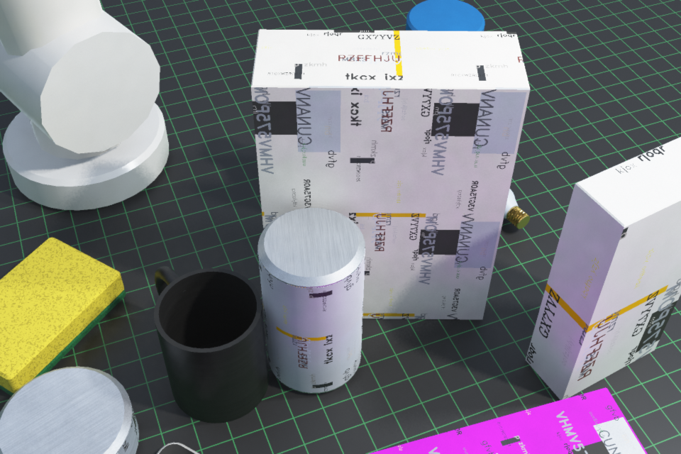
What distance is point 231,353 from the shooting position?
517mm

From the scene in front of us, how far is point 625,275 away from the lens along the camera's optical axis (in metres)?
0.497

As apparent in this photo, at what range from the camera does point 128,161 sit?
0.696 metres

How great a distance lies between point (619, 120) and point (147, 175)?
17.13 inches

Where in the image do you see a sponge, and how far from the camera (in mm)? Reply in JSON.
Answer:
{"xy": [50, 308], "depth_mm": 600}

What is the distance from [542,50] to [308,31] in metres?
0.427

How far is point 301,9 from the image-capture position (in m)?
0.921

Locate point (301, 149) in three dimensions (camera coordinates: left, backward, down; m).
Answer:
(0.023, -0.508, -0.047)

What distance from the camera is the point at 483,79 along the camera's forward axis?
1.577ft

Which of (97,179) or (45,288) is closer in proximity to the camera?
(45,288)

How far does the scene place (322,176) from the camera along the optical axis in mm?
525

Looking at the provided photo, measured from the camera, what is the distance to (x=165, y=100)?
0.809 metres

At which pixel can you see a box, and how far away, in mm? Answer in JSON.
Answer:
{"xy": [611, 272], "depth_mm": 484}

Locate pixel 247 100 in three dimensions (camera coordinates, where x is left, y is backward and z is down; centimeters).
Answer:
(8.9, -81.0, -12.1)

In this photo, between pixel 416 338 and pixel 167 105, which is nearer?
pixel 416 338

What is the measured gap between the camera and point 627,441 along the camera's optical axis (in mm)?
524

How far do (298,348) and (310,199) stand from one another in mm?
96

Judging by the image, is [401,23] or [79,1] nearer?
[79,1]

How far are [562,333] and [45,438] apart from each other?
0.332 meters
